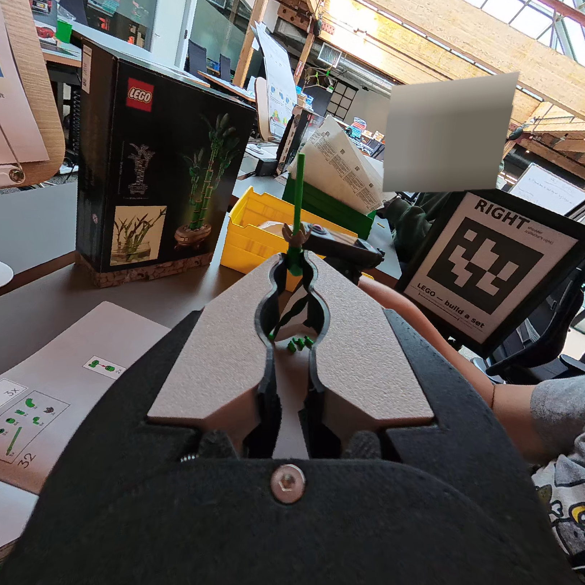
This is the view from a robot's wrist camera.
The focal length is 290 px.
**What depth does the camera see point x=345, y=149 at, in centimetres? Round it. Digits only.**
72

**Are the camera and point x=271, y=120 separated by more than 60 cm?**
Yes

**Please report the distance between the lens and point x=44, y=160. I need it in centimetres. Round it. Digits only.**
30

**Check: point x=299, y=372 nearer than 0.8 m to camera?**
Yes

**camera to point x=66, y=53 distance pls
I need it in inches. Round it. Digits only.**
59

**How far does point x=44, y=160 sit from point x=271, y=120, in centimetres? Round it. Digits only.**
111

